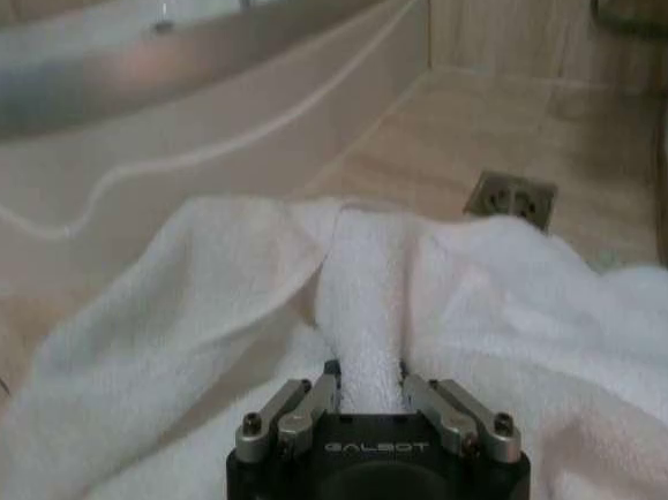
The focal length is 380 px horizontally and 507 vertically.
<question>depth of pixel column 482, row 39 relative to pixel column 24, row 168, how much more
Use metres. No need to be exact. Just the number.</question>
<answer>0.33</answer>
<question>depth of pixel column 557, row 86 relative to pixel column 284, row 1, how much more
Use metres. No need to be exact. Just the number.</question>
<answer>0.22</answer>
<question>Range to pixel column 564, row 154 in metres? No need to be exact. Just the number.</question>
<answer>0.64</answer>
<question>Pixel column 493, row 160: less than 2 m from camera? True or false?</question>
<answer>True.</answer>
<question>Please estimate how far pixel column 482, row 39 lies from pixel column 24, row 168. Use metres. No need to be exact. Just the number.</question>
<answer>0.84</answer>
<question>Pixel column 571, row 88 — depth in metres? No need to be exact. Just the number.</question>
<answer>0.76</answer>
